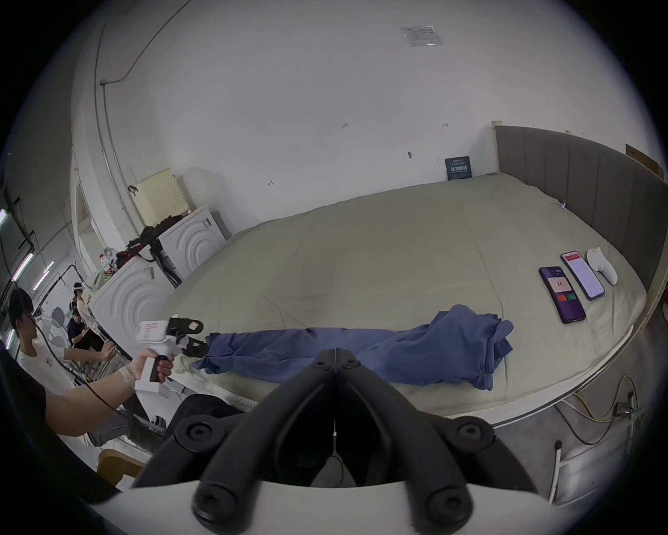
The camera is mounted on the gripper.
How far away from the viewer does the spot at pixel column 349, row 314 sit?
43 cm

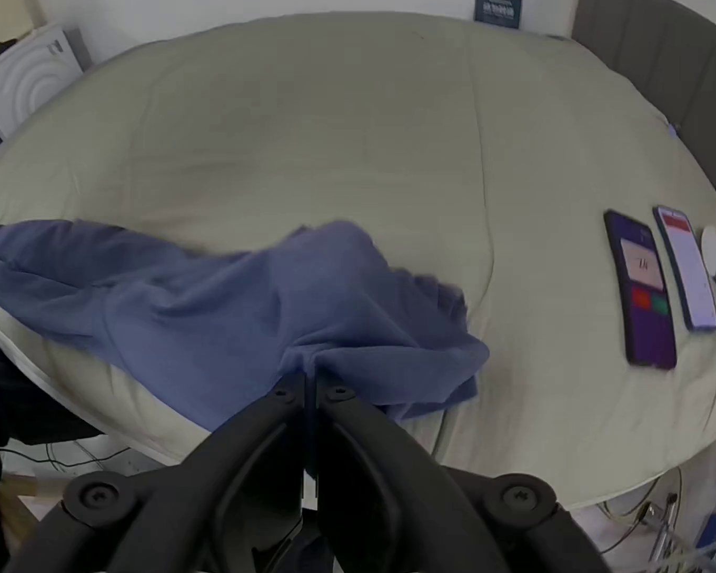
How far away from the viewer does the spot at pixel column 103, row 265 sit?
20 cm

